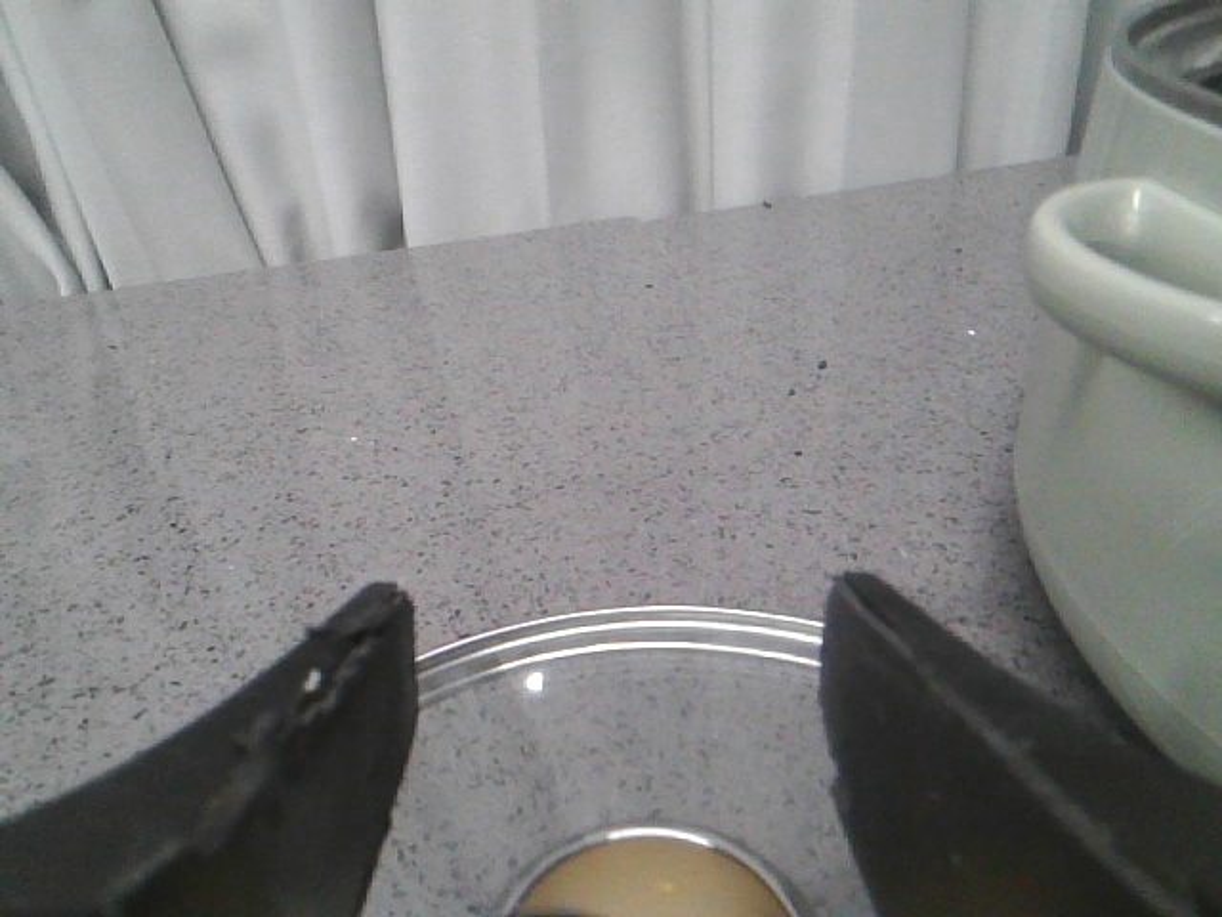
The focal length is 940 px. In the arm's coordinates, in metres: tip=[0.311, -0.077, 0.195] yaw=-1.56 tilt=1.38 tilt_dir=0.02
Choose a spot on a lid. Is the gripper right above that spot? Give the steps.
Lid: at (1169, 46)
Spot straight below the gripper: (615, 838)
Offset right in the picture ~ 0.127 m
Offset up in the picture ~ 0.140 m
Picture right, in the arm's axes = (cos(yaw), sin(yaw)) = (cos(-1.56), sin(-1.56)) = (0.011, -1.000)
Picture up, in the arm's axes = (-sin(yaw), cos(yaw)) = (1.000, 0.011)
Move = offset right * picture right + offset up * picture up = 0.127 * (0.011, -1.000) + 0.140 * (1.000, 0.011) = (0.141, -0.125) m
Goal = tip + move = (0.311, -0.077) + (0.141, -0.125) = (0.452, -0.202) m
Distance to move = sqrt(0.141**2 + (-0.125)**2) = 0.188 m
Lined up (within 0.02 m)? 0.188 >= 0.02, so no
